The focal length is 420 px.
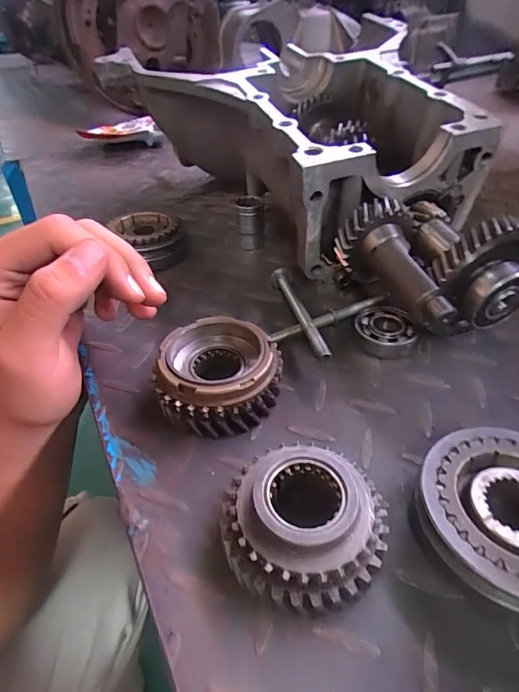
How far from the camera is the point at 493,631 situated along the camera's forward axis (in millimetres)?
145

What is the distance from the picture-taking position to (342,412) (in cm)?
22.1

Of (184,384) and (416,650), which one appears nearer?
(416,650)

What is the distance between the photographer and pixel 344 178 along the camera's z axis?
0.790 ft

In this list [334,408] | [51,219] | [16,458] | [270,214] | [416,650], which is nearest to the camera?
[416,650]

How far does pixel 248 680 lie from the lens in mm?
137

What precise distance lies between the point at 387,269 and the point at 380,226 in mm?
29

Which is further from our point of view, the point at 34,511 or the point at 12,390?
the point at 34,511

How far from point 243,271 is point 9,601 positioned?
292 mm

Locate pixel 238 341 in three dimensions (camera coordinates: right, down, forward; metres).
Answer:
(-0.012, -0.003, 0.237)

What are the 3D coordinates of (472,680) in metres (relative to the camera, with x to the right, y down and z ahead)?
(0.068, 0.107, 0.135)

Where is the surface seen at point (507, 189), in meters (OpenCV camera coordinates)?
(0.252, -0.159, 0.428)

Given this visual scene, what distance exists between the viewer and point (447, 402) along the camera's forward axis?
0.744ft

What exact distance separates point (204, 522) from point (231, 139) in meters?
0.326

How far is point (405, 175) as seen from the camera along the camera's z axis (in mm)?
268

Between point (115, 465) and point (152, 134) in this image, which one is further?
point (152, 134)

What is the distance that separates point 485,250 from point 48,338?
21.6cm

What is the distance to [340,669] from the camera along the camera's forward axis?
13.8 centimetres

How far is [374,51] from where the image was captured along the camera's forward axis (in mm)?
348

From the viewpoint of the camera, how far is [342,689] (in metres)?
0.134

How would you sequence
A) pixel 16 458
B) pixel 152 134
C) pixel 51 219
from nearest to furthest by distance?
1. pixel 51 219
2. pixel 16 458
3. pixel 152 134

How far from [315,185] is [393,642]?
214mm
